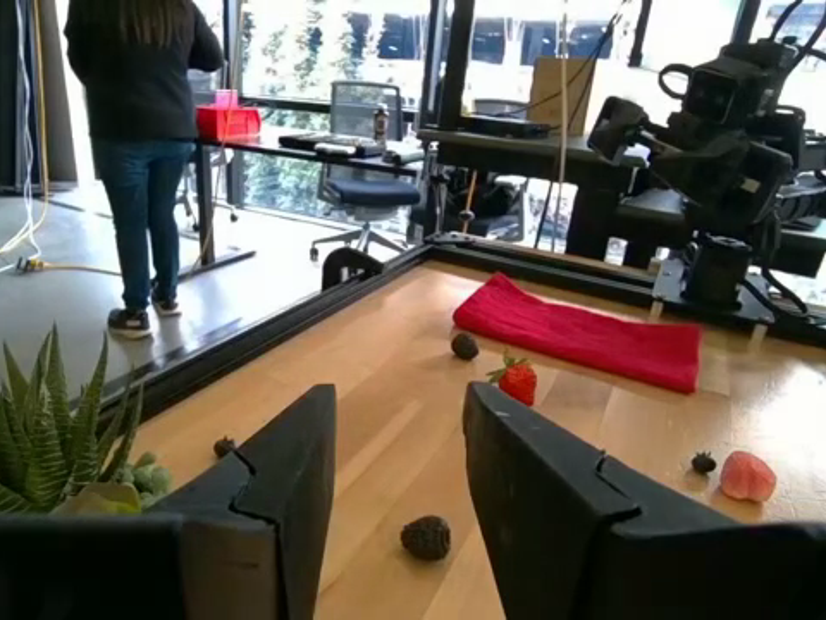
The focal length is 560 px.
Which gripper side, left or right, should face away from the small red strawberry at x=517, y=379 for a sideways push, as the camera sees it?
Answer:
Left.
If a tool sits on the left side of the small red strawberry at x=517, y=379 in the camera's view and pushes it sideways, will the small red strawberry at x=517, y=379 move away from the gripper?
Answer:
Yes.
